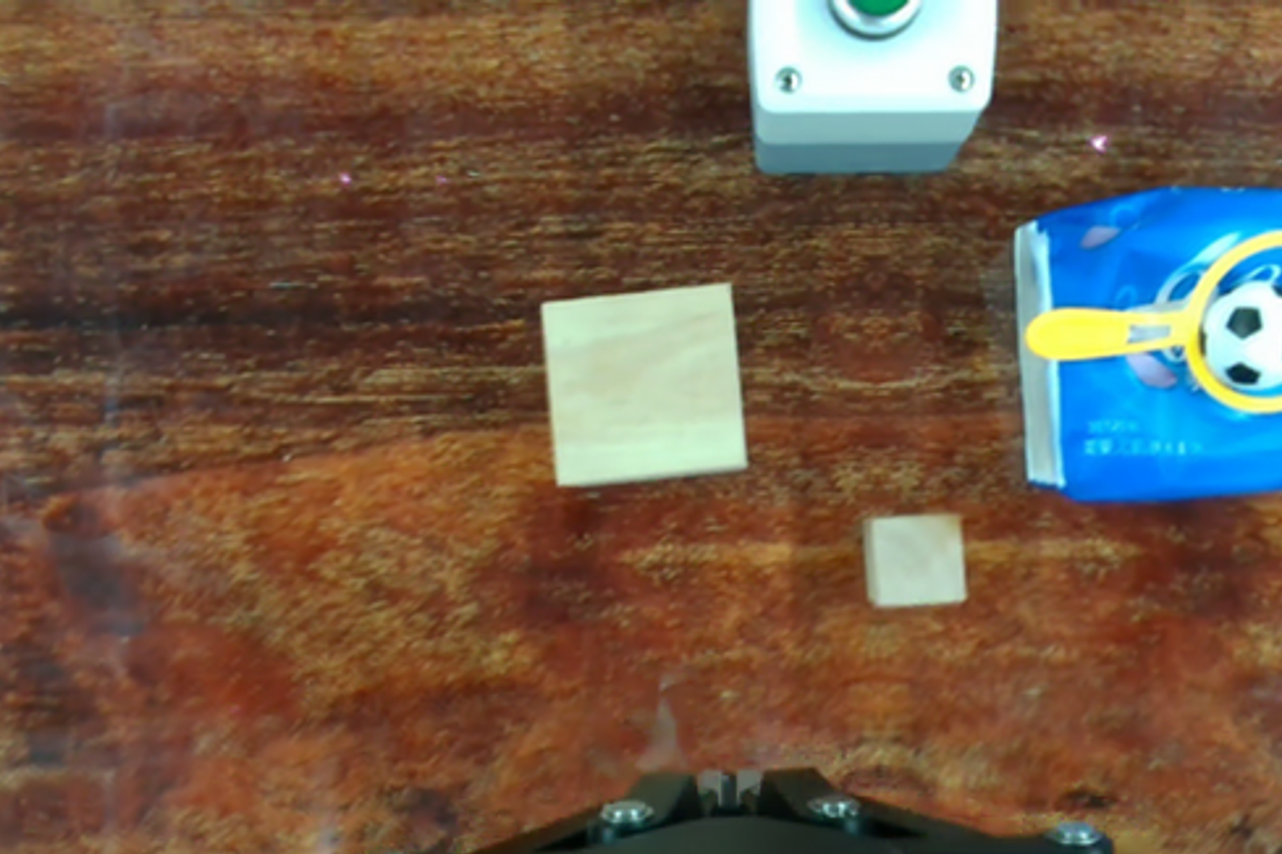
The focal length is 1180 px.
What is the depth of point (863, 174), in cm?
43.8
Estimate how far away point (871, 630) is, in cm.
43.7
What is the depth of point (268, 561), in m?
0.436
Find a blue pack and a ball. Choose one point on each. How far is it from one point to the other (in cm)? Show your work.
Blue pack: pixel (1133, 441), depth ≈ 40.1 cm
Ball: pixel (1257, 326), depth ≈ 38.0 cm
Difference in the image plane ≈ 4.8 cm
Depth difference = 40.1 - 38.0 = 2.1 cm
Total distance = √(difference in the image plane² + depth difference²) = √(4.8² + 2.1²) = 5.2 cm
